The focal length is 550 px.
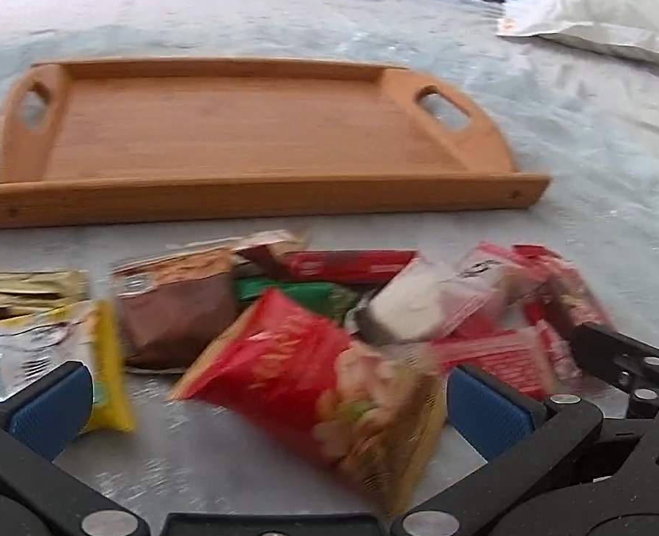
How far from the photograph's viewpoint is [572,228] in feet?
1.177

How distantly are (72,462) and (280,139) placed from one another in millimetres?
285

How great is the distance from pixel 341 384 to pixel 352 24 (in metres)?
0.839

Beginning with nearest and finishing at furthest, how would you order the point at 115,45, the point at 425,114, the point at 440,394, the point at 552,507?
the point at 552,507, the point at 440,394, the point at 425,114, the point at 115,45

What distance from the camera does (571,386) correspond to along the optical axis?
9.16 inches

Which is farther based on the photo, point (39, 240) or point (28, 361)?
point (39, 240)

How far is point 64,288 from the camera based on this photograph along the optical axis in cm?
23.0

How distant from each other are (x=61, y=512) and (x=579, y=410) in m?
0.087

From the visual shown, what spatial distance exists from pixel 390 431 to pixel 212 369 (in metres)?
0.061

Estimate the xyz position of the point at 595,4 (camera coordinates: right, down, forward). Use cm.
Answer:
(57.1, -53.4, 95.1)

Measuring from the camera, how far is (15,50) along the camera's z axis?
46.2 cm

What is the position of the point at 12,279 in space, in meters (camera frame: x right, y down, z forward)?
(-0.146, 0.007, 0.223)

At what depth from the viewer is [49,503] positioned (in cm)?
6.1

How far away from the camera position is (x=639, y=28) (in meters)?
0.949

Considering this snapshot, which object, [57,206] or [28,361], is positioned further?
[57,206]

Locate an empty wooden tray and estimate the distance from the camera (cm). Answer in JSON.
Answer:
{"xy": [248, 138], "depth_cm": 39.0}

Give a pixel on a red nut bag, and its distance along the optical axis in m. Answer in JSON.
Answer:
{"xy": [322, 395], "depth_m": 0.172}

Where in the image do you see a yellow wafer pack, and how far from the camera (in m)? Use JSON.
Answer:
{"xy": [14, 358], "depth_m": 0.182}

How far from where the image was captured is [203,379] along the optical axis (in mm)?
171

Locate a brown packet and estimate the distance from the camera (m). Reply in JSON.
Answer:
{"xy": [179, 314], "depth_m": 0.220}

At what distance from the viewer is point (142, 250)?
0.906 ft
